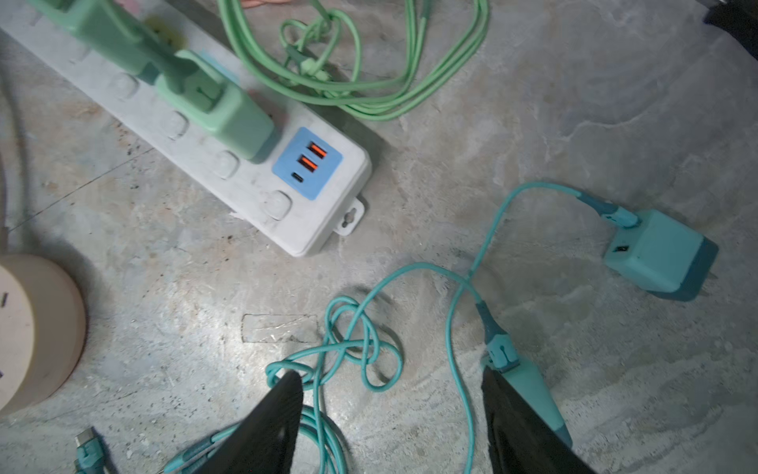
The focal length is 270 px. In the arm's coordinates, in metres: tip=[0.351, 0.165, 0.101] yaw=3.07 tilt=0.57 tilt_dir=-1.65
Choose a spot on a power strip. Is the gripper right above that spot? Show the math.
Power strip: at (296, 209)
Going straight down, the gripper lands at: (386, 323)
Gap right in the image ≈ -0.056 m
Gap up in the image ≈ 0.071 m
Image right, in the arm's axes = (cos(yaw), sin(yaw)) = (cos(3.07), sin(3.07)) = (-0.997, 0.072)
Image up, in the arm's axes = (-sin(yaw), cos(yaw)) = (-0.072, -0.997)
Move = gap right × image right + gap up × image up = -0.056 × (-0.997, 0.072) + 0.071 × (-0.072, -0.997) = (0.051, -0.075) m
New position = tip + move = (0.351, 0.165) + (0.051, -0.075) = (0.402, 0.090) m
Length of the move = √(0.051² + (-0.075)²) = 0.091 m
Lined up (within 0.02 m)? 0.091 ≥ 0.02, so no
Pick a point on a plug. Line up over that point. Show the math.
Plug: at (659, 252)
Going straight down, the gripper lands at: (386, 323)
Gap right in the image ≈ 0.172 m
Gap up in the image ≈ 0.045 m
Image right, in the arm's axes = (cos(yaw), sin(yaw)) = (cos(3.07), sin(3.07)) = (-0.997, 0.072)
Image up, in the arm's axes = (-sin(yaw), cos(yaw)) = (-0.072, -0.997)
Move = gap right × image right + gap up × image up = 0.172 × (-0.997, 0.072) + 0.045 × (-0.072, -0.997) = (-0.175, -0.032) m
New position = tip + move = (0.351, 0.165) + (-0.175, -0.032) = (0.176, 0.133) m
Length of the move = √((-0.175)² + (-0.032)²) = 0.178 m
Lined up already (within 0.02 m)? 0.178 ≥ 0.02, so no
